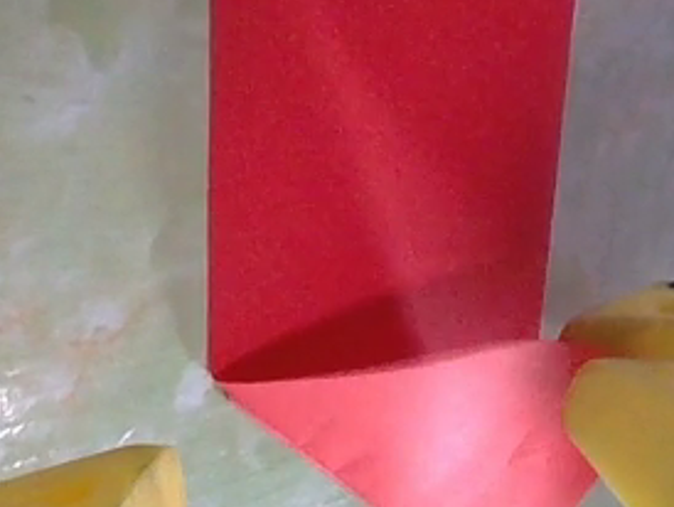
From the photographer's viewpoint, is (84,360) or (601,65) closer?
(84,360)

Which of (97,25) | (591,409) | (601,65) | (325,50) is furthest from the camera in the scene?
(601,65)

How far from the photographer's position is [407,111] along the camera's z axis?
186 millimetres

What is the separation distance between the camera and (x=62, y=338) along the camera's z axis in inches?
5.50

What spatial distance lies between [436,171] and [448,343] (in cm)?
4.2

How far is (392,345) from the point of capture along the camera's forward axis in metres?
0.202

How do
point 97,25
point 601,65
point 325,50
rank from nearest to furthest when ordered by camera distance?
point 97,25, point 325,50, point 601,65

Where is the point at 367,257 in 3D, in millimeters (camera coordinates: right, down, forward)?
(6, 0, 188)

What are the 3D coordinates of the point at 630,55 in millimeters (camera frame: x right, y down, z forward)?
(82, -55, 259)

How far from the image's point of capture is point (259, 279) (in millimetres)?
167

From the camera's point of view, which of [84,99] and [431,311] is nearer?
[84,99]

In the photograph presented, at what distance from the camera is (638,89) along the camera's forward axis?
26.7cm

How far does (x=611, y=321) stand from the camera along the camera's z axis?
8.29 inches

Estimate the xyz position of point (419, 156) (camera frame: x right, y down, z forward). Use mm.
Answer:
(17, -20, 192)

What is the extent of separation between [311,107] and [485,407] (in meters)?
0.088

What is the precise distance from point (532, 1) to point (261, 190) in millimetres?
88

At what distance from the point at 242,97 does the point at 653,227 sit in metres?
0.187

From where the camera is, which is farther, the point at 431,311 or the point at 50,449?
the point at 431,311

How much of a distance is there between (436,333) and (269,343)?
2.07 inches

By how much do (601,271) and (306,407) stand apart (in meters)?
0.126

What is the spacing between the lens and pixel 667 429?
176 millimetres

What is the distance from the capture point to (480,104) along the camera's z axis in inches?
8.08

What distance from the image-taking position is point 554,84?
228 millimetres
